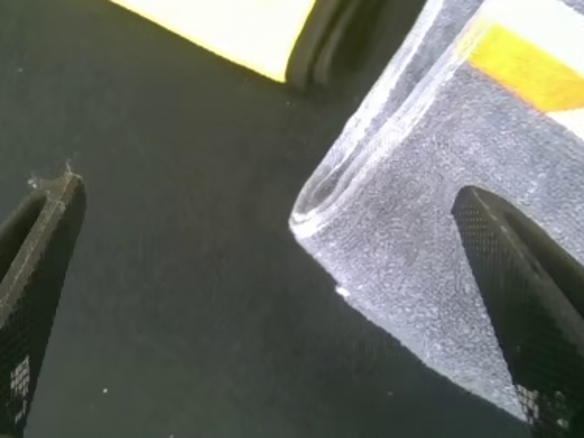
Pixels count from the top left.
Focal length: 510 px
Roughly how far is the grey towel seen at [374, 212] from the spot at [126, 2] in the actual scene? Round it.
15 cm.
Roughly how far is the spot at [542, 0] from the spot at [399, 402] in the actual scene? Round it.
18 cm.
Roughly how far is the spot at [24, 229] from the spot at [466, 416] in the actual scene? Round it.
22 cm.
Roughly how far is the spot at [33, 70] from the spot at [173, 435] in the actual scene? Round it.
21 cm.
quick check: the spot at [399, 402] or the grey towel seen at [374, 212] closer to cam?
The grey towel seen at [374, 212].
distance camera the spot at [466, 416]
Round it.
25 cm.
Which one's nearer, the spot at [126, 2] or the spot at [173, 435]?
The spot at [126, 2].
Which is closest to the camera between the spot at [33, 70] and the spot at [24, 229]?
The spot at [24, 229].
